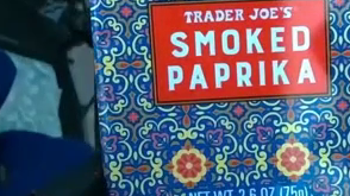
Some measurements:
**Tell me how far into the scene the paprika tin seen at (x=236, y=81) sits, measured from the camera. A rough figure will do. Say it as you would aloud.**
Eight centimetres

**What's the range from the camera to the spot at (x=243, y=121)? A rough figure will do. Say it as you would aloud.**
Eight centimetres

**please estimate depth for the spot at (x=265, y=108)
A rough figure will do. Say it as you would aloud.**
Eight centimetres

